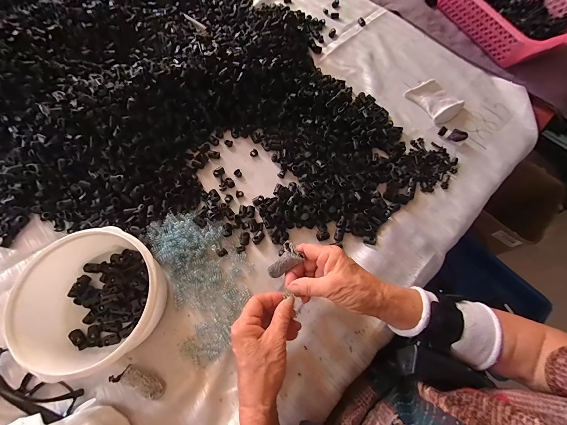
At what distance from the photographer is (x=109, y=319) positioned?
0.34 meters

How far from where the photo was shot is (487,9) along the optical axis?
1.607ft

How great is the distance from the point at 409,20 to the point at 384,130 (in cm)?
32.4

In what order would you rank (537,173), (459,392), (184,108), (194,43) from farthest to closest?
(537,173), (194,43), (184,108), (459,392)

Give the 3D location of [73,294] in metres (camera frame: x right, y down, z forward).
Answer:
(-0.291, 0.114, 0.357)

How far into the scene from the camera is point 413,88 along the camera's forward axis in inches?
20.02

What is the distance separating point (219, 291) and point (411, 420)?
0.880 feet

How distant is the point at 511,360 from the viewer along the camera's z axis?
10.30 inches

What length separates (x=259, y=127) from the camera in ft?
1.58

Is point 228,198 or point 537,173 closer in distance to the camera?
point 228,198

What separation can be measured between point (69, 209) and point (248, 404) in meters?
0.38

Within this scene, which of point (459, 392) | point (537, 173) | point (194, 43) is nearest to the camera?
point (459, 392)

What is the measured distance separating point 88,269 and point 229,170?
0.26 metres

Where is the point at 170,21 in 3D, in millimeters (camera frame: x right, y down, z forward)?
(-243, -409, 552)

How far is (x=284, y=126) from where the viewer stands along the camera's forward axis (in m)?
0.48

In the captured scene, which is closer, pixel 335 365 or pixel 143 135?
pixel 335 365

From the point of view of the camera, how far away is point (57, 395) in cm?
32.6

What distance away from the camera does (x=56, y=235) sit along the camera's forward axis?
395 millimetres

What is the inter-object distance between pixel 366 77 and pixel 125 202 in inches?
19.90

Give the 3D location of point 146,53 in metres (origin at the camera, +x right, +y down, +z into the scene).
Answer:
(-0.274, -0.318, 0.513)

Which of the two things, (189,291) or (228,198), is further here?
(228,198)

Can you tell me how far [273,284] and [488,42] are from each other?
0.62 m

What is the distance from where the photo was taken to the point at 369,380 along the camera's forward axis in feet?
1.16
